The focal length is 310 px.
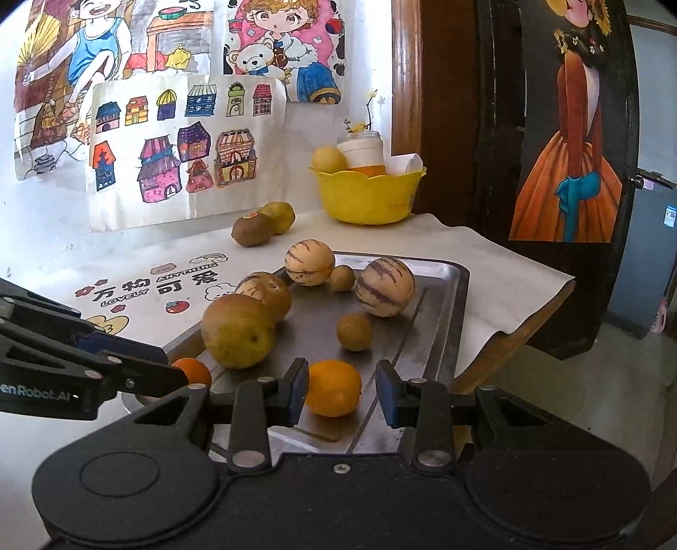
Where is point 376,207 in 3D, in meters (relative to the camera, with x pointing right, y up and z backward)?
(0.056, 0.138, -0.506)

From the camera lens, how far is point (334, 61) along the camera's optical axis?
20.81 inches

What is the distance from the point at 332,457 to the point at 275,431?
12.4 centimetres

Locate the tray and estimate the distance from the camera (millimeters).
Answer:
[458,305], 255 millimeters

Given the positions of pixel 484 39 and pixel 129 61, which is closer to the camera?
pixel 129 61

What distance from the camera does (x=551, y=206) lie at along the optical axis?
2.506 feet

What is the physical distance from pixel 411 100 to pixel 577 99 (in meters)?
0.609

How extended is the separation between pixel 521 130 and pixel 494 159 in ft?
0.412

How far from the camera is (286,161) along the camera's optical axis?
571mm

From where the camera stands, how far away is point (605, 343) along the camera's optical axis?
45.86 inches

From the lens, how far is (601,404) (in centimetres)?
85.7

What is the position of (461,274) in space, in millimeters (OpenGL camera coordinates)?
(122, 18, -309)

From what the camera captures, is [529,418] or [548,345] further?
[548,345]

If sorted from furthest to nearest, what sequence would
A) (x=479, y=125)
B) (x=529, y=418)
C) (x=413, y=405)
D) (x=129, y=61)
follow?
(x=479, y=125)
(x=129, y=61)
(x=413, y=405)
(x=529, y=418)

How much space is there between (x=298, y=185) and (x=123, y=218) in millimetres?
340

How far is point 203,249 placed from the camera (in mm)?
453

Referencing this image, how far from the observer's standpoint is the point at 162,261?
1.358 ft

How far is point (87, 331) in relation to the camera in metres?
0.135
